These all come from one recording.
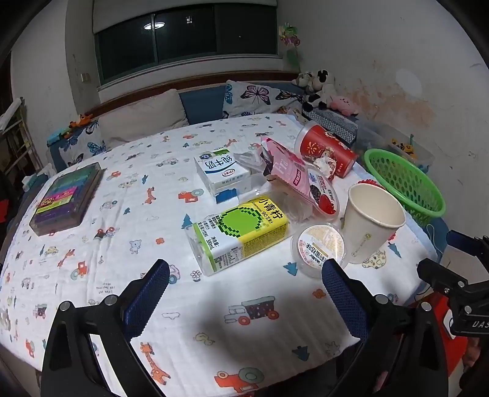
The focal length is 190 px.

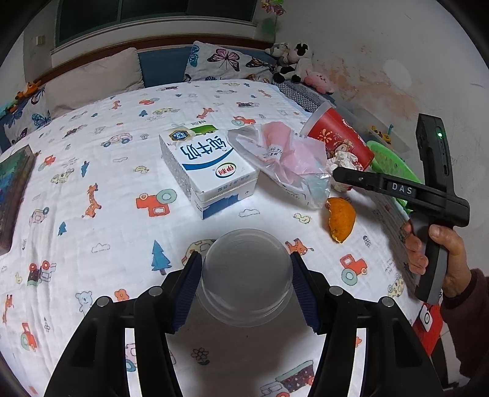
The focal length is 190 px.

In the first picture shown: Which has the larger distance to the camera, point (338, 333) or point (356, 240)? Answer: Point (356, 240)
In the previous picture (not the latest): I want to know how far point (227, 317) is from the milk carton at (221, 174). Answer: ~20.1 cm
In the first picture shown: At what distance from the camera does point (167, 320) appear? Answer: ~16.8 cm
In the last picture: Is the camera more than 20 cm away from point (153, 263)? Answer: No
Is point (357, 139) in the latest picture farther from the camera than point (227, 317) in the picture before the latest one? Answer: Yes
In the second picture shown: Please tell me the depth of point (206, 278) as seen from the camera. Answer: ~10.6 cm
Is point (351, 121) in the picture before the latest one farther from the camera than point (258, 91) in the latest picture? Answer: Yes
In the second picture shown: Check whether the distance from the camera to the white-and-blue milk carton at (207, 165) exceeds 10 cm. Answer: Yes
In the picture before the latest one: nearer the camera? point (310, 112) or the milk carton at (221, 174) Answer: The milk carton at (221, 174)
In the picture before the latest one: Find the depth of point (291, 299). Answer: ~18.4 cm
